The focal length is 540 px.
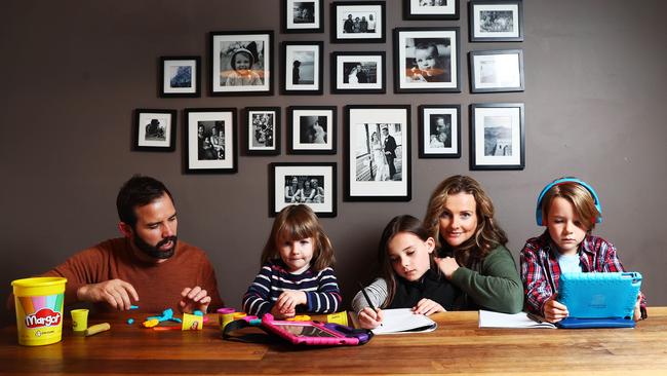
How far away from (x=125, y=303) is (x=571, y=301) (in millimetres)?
1350

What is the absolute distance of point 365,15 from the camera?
8.74 ft

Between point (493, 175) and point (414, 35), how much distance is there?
794mm

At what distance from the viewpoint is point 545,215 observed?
2061mm

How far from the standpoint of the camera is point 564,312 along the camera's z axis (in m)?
1.55

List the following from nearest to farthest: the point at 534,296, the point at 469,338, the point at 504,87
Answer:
1. the point at 469,338
2. the point at 534,296
3. the point at 504,87

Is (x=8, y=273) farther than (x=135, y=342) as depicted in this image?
Yes

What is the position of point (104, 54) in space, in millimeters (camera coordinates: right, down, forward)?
(-1176, -682, 2746)

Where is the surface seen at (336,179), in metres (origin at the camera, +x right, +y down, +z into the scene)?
(0.01, -0.04, 2.67)

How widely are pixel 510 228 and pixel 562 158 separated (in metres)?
0.43

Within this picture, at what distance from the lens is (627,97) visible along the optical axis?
8.70 feet

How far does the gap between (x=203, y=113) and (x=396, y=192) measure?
3.43 feet

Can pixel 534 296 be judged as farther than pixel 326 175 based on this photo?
No

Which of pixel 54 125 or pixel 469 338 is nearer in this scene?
pixel 469 338

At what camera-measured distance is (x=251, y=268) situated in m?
2.71

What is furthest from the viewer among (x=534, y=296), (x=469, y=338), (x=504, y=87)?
(x=504, y=87)

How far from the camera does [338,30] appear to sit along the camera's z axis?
267 centimetres

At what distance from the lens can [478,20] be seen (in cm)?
265

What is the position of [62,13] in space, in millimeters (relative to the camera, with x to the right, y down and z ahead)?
(-1400, -897, 2762)

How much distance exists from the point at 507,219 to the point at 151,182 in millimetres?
1672

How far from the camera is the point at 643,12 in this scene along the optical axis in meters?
2.65

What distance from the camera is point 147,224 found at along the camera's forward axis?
2107 mm

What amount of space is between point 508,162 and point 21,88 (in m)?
2.51
